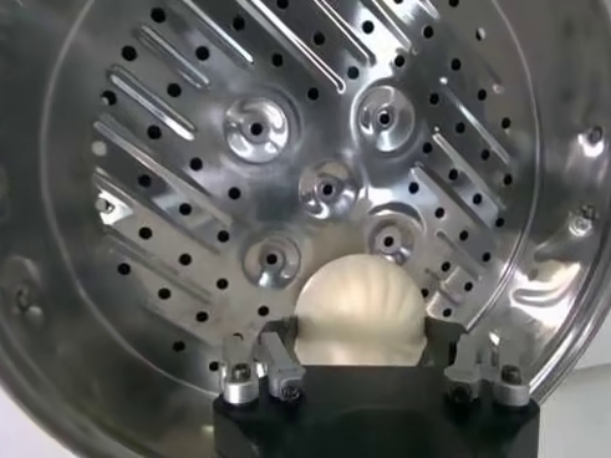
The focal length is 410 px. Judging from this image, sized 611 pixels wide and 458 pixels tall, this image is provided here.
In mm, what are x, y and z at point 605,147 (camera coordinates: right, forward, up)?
(157, 199, 43)

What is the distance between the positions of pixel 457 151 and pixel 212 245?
0.157 meters

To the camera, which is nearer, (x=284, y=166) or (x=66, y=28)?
(x=66, y=28)

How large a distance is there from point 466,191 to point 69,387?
0.769 ft

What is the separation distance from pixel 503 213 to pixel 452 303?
67mm

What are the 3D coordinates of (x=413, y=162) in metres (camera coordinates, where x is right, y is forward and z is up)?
(0.066, 0.242, 0.040)

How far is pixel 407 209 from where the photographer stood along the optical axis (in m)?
0.247

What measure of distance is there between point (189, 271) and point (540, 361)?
0.675 ft

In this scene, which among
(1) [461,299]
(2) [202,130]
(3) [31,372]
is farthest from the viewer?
(1) [461,299]

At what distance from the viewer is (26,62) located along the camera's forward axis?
0.577 ft

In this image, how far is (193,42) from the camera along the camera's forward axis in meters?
0.209

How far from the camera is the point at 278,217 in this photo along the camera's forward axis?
0.239 m

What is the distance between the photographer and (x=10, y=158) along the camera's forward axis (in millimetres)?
180

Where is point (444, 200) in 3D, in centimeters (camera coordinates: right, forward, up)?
(8.8, 25.0, 1.8)

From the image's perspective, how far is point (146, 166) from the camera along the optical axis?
8.66 inches

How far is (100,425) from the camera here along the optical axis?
0.190 meters

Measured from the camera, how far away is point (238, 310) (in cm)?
24.7

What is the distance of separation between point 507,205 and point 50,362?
0.260m

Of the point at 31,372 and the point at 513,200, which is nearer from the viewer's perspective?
the point at 31,372

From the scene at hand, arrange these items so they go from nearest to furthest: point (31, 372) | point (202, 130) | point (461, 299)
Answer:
point (31, 372), point (202, 130), point (461, 299)

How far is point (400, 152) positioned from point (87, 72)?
16.5 cm

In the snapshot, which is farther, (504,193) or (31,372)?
(504,193)

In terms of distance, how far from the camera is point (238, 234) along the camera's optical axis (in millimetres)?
237
